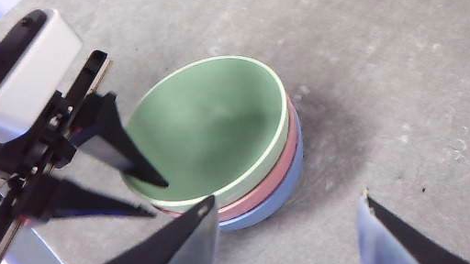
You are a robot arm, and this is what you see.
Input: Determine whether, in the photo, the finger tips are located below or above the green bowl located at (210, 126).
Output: below
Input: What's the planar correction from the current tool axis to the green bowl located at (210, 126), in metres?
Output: 0.078 m to the left; 0.081 m down
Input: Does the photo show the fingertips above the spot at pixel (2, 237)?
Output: yes
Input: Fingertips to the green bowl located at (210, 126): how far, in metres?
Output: 0.299 m
